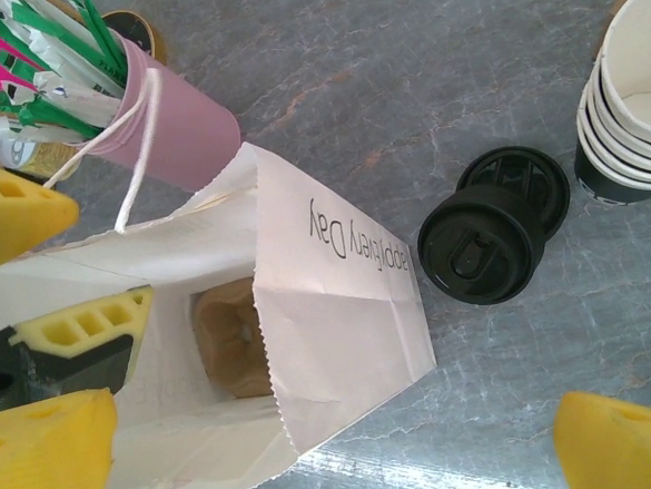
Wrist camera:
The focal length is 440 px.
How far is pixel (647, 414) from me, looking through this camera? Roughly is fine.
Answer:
8 centimetres
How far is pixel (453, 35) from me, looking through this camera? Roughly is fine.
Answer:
41 centimetres
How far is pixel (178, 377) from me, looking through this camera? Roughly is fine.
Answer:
38 centimetres
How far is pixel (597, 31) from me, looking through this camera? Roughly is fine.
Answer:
37 centimetres
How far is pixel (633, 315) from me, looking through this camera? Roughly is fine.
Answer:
33 centimetres
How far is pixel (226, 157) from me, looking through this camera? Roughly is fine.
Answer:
47 centimetres
